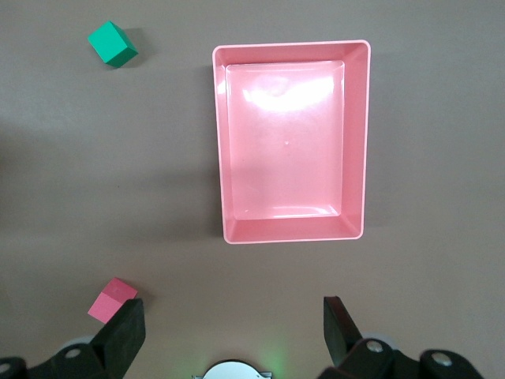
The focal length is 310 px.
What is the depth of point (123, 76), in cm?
55.9
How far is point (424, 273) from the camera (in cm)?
65.2
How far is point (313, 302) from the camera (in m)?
0.67
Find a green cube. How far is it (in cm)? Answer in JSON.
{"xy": [111, 43], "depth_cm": 49.9}
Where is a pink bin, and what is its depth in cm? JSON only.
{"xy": [292, 100], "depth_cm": 56.7}
